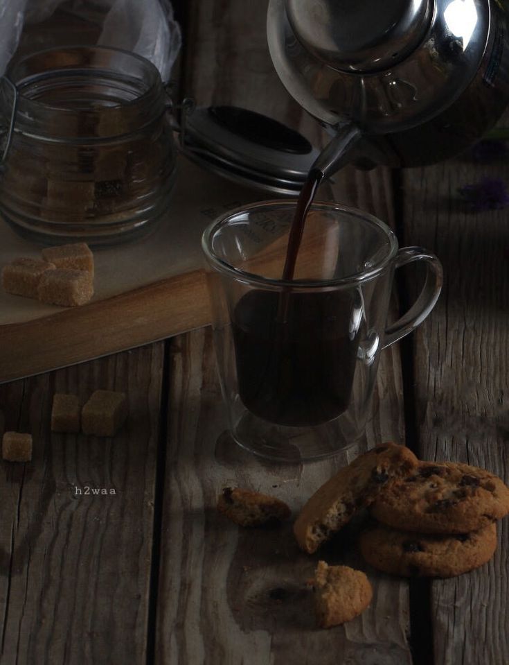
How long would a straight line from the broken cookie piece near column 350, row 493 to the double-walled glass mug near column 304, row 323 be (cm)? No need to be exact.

7 centimeters.

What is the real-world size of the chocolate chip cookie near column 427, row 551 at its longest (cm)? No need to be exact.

5 centimeters.

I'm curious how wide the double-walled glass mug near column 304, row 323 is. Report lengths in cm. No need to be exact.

9 centimeters.

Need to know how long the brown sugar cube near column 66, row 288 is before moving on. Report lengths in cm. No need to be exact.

3 centimeters.

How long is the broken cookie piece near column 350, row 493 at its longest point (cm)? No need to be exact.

6 centimeters.

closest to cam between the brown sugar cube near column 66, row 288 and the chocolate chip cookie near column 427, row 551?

The chocolate chip cookie.

